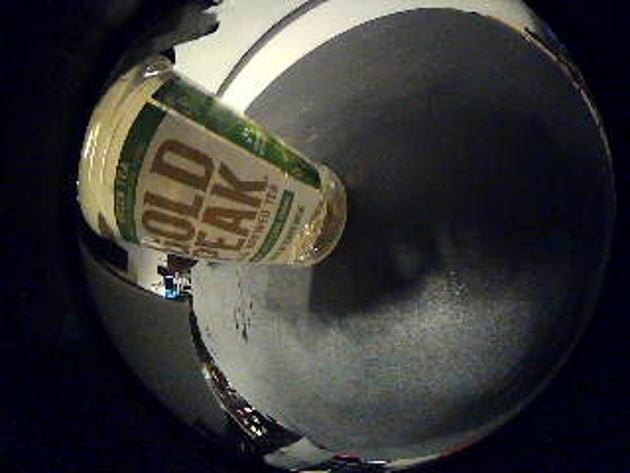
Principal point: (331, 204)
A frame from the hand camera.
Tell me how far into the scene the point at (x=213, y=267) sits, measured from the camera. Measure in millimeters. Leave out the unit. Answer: 215
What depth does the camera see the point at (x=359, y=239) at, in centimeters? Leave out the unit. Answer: 9.4
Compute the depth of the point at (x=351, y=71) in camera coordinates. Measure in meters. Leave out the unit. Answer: 0.174
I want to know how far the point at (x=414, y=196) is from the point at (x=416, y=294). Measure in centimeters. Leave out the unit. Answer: 5.7
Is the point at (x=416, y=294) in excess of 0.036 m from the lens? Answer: Yes
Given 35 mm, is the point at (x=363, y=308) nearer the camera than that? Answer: No
